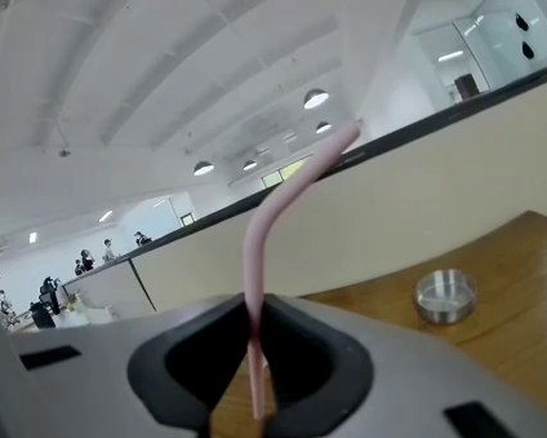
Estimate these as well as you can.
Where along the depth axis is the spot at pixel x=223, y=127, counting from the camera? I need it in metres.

4.80

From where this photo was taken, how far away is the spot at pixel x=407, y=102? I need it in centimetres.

279

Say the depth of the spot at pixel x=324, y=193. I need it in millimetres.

410

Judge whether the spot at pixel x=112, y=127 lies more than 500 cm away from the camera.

No.

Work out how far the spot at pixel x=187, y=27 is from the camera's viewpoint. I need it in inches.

76

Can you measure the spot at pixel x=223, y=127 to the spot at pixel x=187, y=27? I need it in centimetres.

288

